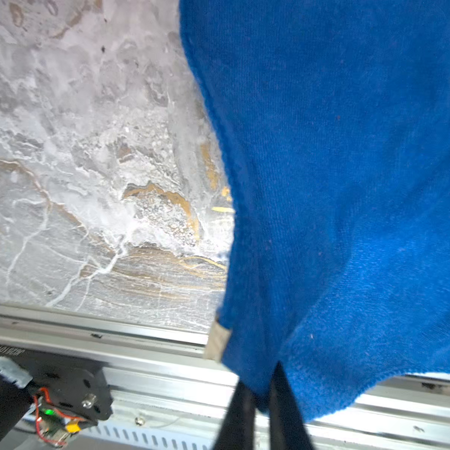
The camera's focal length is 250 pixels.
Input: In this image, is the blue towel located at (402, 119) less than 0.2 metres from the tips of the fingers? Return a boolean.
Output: True
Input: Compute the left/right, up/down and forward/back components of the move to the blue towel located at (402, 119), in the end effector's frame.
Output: 0.064 metres right, 0.079 metres up, 0.059 metres forward
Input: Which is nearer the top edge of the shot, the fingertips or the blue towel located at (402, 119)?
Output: The blue towel located at (402, 119)
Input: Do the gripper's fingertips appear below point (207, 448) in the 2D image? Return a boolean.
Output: False
